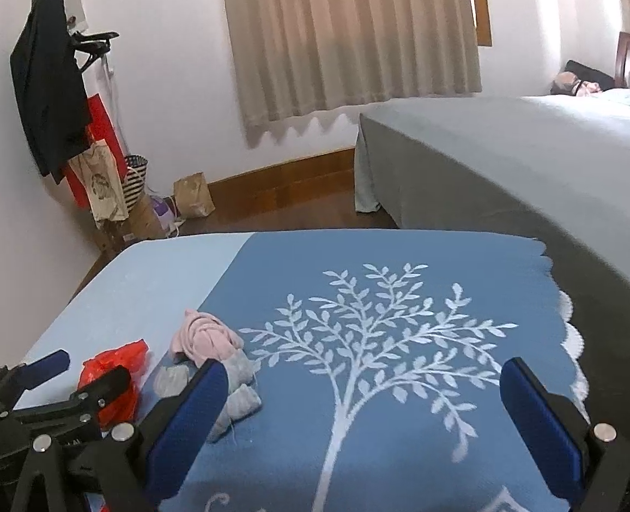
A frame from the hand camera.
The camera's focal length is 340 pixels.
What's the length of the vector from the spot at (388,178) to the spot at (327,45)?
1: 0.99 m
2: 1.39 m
1
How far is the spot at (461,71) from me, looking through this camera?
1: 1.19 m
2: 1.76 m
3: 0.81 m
2
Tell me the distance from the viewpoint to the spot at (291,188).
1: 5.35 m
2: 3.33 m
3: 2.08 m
3
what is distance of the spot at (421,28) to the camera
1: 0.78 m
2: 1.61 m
2
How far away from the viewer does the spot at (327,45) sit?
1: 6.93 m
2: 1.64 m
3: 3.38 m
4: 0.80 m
2
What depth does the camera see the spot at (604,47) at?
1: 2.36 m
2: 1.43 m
2
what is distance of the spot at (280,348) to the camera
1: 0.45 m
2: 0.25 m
2
